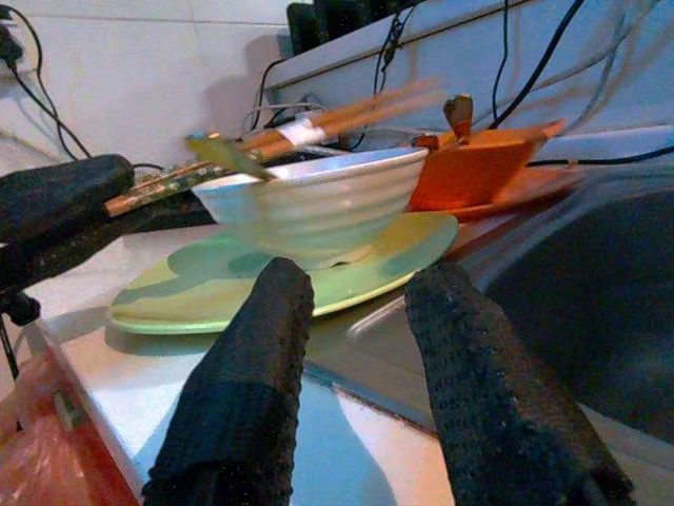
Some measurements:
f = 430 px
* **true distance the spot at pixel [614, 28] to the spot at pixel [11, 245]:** 521 millimetres.
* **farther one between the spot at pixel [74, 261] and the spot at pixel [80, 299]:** The spot at pixel [80, 299].
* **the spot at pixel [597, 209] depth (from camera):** 363 millimetres.
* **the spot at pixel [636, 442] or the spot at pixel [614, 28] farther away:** The spot at pixel [614, 28].
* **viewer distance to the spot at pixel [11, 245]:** 163 millimetres.
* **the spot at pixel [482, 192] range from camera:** 364 millimetres.
